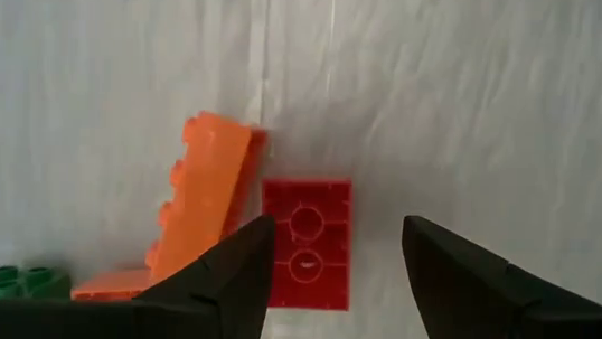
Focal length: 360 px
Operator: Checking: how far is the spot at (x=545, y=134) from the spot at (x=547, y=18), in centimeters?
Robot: 4.6 centimeters.
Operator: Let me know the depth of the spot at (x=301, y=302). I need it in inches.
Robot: 5.2 inches.
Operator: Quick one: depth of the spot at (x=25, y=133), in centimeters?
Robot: 16.3 centimeters.
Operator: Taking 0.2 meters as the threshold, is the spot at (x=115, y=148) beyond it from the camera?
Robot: No.
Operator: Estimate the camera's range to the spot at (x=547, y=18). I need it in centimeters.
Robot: 14.5 centimeters.
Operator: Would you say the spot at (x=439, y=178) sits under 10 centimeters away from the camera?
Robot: No.
